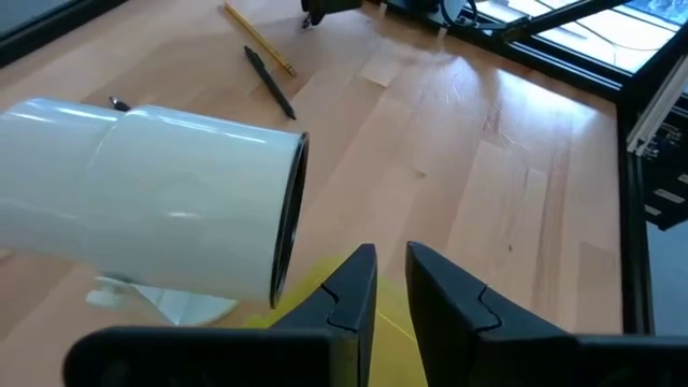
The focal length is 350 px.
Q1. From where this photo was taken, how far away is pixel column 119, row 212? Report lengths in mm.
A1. Close to 167 mm.

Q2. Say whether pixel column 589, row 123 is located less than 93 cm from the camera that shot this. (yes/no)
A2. Yes.

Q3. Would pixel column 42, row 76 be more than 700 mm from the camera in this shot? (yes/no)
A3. No.

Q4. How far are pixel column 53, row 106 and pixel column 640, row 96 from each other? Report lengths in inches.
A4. Roughly 28.0 in in a straight line.

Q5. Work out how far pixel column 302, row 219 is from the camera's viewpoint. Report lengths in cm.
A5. Somewhere near 35.1 cm.

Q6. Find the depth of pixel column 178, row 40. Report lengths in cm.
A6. 46.5 cm or so.

